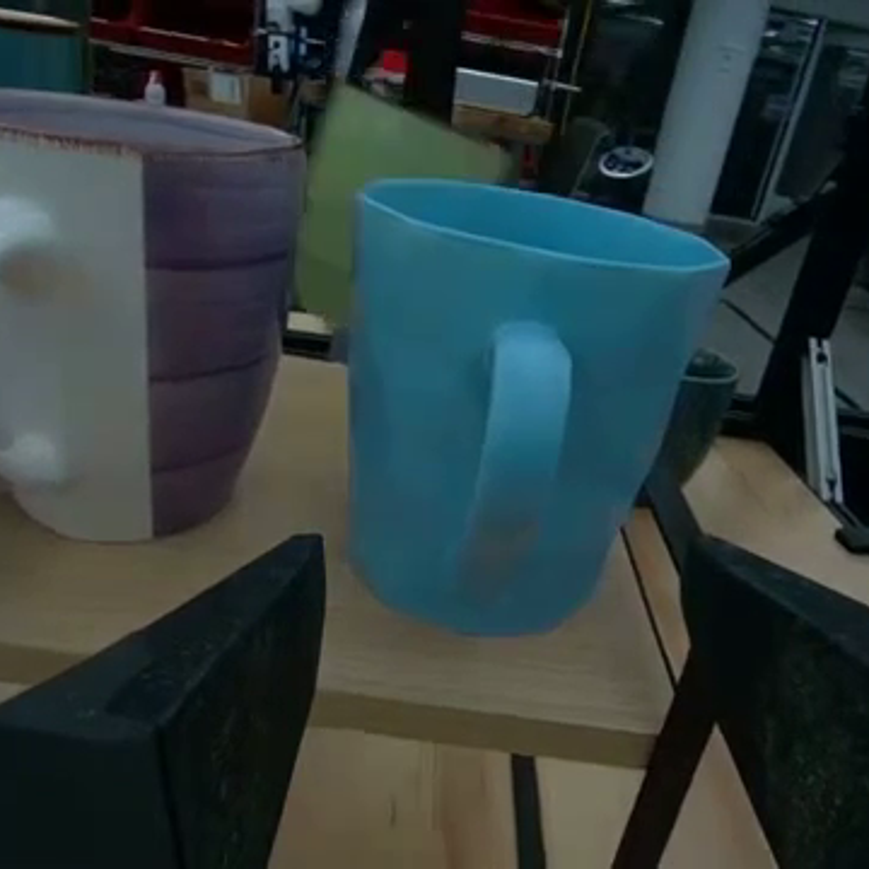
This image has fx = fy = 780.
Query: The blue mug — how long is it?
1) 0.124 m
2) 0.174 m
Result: 1
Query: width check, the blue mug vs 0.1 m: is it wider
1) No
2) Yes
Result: 1
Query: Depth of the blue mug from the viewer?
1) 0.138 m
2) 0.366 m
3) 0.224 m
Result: 1
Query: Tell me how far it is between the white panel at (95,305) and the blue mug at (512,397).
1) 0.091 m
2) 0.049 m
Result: 1
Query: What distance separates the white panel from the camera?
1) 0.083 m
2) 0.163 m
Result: 2
